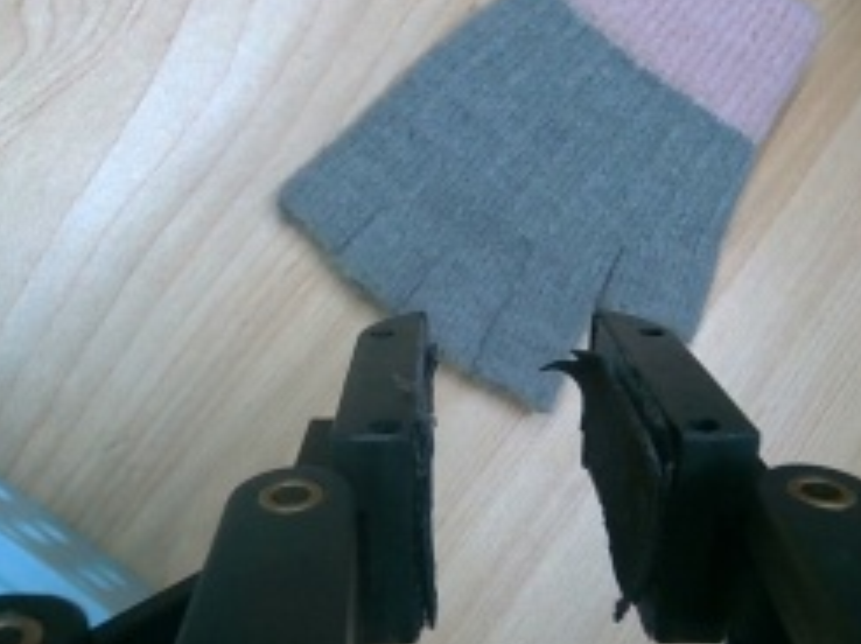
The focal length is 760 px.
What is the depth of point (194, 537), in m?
0.19
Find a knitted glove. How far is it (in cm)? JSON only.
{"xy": [516, 201], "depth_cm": 20.7}
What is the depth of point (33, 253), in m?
0.19
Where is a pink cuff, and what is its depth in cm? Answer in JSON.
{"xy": [712, 29], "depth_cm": 22.0}
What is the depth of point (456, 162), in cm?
20.7
